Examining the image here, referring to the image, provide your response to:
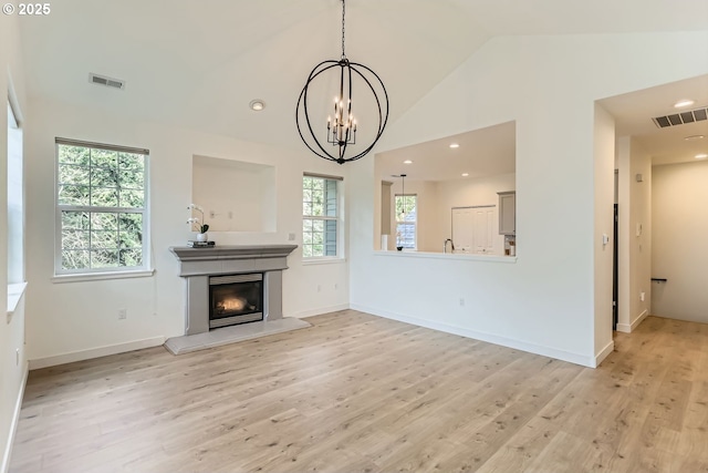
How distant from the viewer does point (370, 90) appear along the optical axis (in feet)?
15.5

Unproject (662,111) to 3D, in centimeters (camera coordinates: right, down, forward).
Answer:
(322, -131, 375)

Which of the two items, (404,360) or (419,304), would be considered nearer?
(404,360)

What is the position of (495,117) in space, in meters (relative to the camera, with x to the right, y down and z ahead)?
(1.67, -1.40, 4.24)

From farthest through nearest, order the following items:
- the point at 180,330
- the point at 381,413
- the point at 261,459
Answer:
the point at 180,330 > the point at 381,413 > the point at 261,459

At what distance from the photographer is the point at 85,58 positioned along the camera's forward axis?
10.8 feet

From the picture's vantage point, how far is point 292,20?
3520mm

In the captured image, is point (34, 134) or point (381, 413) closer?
point (381, 413)

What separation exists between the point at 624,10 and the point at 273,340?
4.74 metres

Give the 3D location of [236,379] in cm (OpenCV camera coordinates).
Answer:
(-109, 132, 330)

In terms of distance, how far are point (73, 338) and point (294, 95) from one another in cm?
367

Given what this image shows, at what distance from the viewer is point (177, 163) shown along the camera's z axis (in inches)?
175

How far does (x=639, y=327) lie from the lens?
513 cm

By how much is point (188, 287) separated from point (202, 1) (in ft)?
10.3

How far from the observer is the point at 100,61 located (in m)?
3.34

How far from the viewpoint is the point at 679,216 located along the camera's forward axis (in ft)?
19.2

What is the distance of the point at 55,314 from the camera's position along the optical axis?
3676 mm

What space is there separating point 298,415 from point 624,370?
10.4 feet

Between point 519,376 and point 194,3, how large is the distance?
4.41 meters

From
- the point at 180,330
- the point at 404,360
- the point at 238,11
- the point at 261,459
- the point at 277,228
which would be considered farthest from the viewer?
the point at 277,228

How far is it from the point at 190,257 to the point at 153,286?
1.73 feet

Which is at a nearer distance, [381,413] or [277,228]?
[381,413]

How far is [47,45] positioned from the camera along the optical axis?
3.09m
